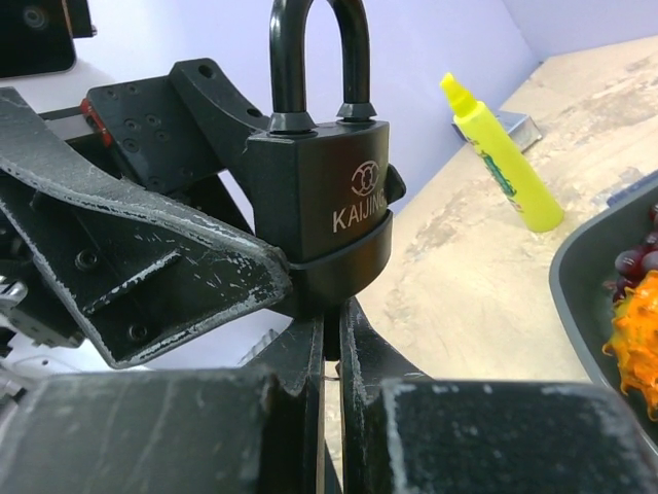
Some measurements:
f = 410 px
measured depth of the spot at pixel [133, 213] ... 0.110 m.
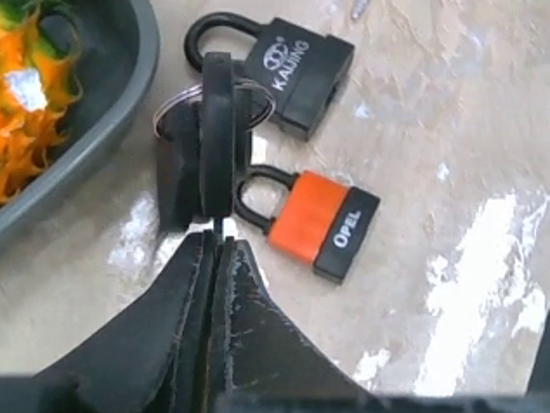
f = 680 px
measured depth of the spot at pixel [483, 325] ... 0.339 m.
